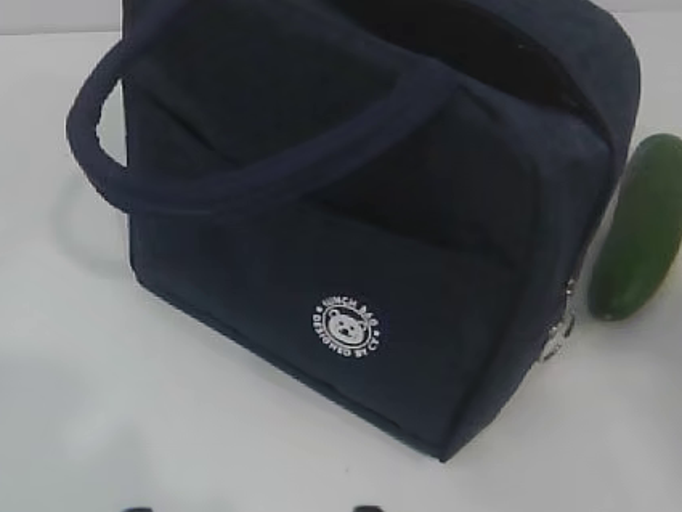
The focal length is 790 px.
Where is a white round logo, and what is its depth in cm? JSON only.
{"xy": [344, 325], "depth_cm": 36.0}
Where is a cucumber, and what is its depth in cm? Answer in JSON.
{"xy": [655, 198], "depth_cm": 44.6}
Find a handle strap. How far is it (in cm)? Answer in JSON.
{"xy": [252, 188], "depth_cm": 26.1}
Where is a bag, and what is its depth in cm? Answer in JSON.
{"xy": [366, 185], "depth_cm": 30.5}
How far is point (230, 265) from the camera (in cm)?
39.1
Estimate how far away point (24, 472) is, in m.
0.39
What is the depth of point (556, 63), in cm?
29.6
